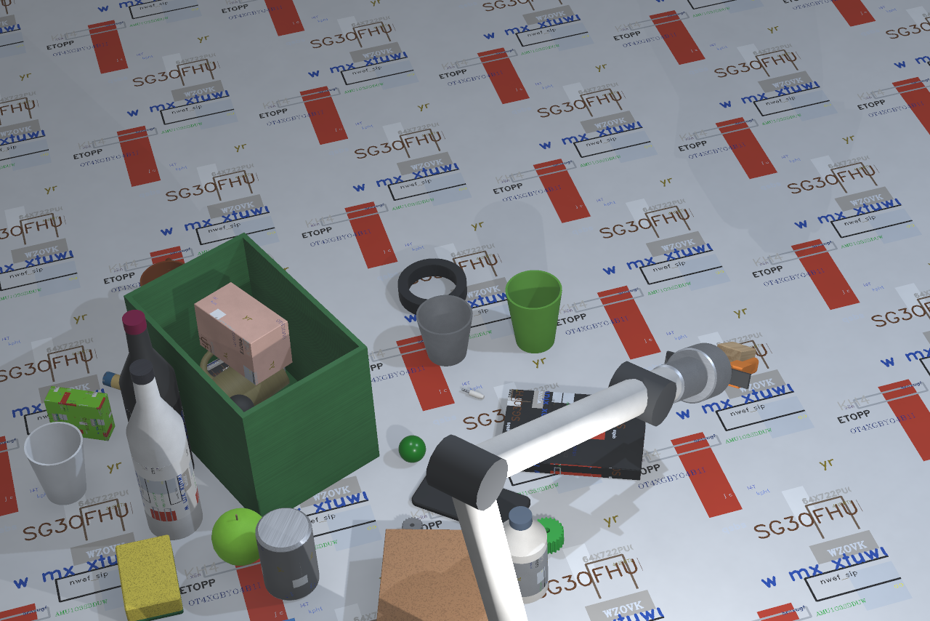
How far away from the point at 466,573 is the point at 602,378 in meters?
0.447

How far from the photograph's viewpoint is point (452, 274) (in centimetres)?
309.9

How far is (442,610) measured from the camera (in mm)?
2591

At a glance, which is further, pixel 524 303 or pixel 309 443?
pixel 524 303

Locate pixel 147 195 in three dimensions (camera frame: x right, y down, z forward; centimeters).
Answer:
(-51.4, -18.6, 328.8)

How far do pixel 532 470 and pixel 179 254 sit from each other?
72.0 centimetres

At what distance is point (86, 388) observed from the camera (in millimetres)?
2984

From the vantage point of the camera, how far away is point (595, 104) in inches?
133.99

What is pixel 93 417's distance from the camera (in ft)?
9.434

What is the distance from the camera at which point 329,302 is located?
309.2cm

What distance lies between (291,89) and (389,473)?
0.893 meters

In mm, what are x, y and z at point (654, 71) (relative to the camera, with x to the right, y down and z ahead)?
(323, -407, 3459)

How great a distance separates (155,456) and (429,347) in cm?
48.8

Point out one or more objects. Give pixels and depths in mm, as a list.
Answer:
- box (81, 411): 2872 mm
- ball (412, 449): 2825 mm

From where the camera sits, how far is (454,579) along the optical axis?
2.626 m

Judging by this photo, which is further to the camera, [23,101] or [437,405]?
[23,101]

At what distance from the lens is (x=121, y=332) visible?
3065 mm
